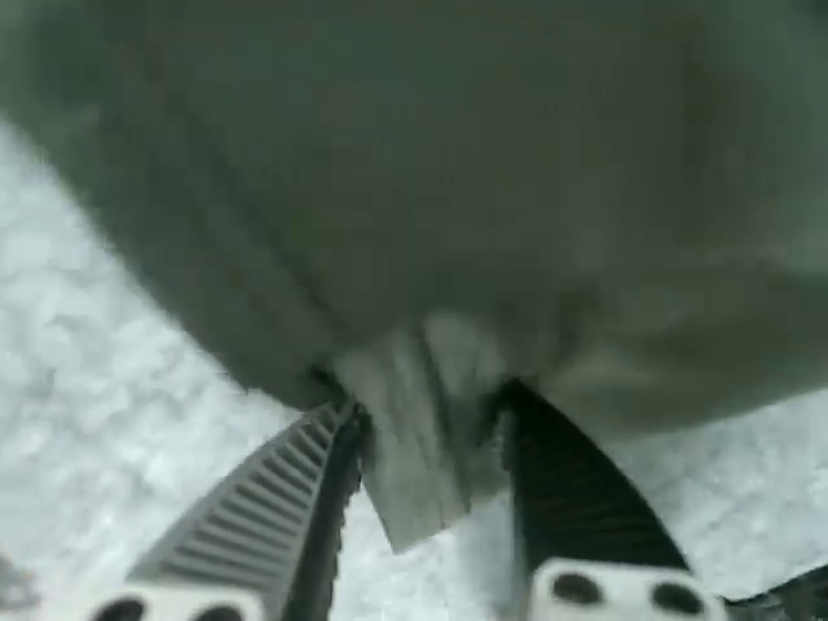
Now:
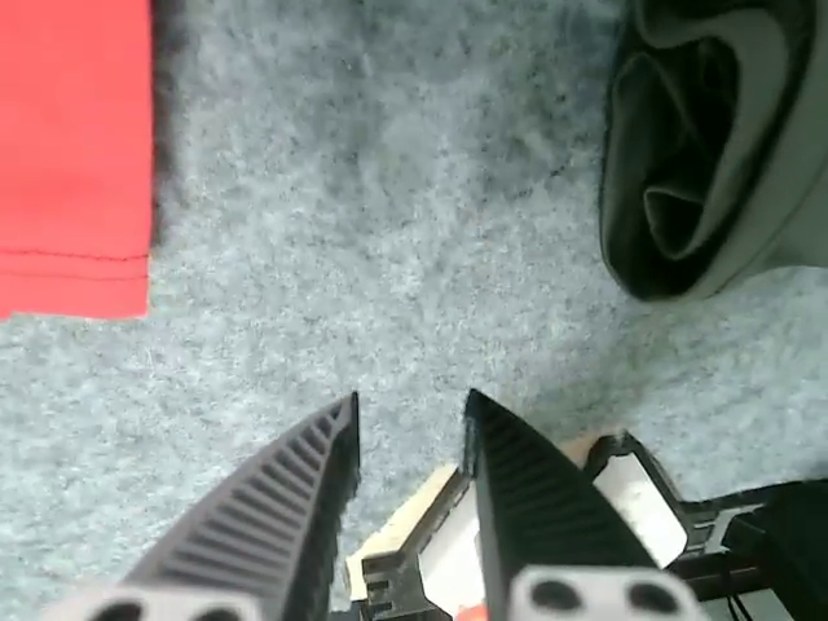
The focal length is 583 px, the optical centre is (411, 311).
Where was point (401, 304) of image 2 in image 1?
hidden
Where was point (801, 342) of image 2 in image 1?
[779, 445]
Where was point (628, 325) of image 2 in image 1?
hidden
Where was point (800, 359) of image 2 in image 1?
[790, 457]
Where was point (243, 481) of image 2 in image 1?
on the gripper
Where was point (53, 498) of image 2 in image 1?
out of view
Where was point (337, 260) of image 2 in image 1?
hidden
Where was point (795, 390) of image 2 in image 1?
[806, 481]
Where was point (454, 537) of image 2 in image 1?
out of view
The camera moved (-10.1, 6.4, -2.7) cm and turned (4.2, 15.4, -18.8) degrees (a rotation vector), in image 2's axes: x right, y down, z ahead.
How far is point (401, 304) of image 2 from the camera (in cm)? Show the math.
In image 1: hidden, so can't triangulate
Estimated depth ≈ 16.9 cm
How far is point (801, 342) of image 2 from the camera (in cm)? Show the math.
In image 1: (779, 445)
Lens distortion: small
Without the rotation = (779, 445) rotated by (-4.2, -15.4, 18.8) degrees = (535, 552)
Parallax in x = 535 − 801 = -266 px
Pixels from centre = 535 − 411 = 124 px
Depth = (focal length × move right − pixels from centre × move ahead) ÷ parallax = (583 × (-10.1) − 124 × (-2.7)) ÷ (-266) = (-5888.3 − (-334.8)) ÷ (-266) = -5553.5 ÷ (-266) = 20.9 cm
